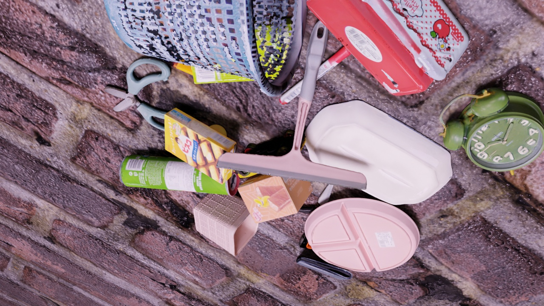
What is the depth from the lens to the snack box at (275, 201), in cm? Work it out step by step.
Edge pixels: (243, 201), (311, 184)
True size across the line of sight ≈ 13.0 cm
Size in the image = √((311 − 243)² + (201 − 184)²) = 70 px
Focal length ≈ 390 px
Distance = focal length × true size / size in the image = 390 × 13.0 / 70 = 72.4 cm
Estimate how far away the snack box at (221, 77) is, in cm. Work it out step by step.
Edge pixels: (193, 76), (275, 76)
True size across the line of sight ≈ 12.4 cm
Size in the image = 275 − 193 = 82 px
Distance = focal length × true size / size in the image = 390 × 12.4 / 82 = 59.0 cm
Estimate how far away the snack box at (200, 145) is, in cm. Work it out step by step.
Edge pixels: (164, 129), (233, 171)
True size across the line of sight ≈ 14.5 cm
Size in the image = √((233 − 164)² + (171 − 129)²) = 81 px
Distance = focal length × true size / size in the image = 390 × 14.5 / 81 = 69.8 cm
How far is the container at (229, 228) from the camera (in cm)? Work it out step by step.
Edge pixels: (199, 201), (252, 237)
True size across the line of sight ≈ 13.2 cm
Size in the image = √((252 − 199)² + (237 − 201)²) = 64 px
Distance = focal length × true size / size in the image = 390 × 13.2 / 64 = 80.4 cm
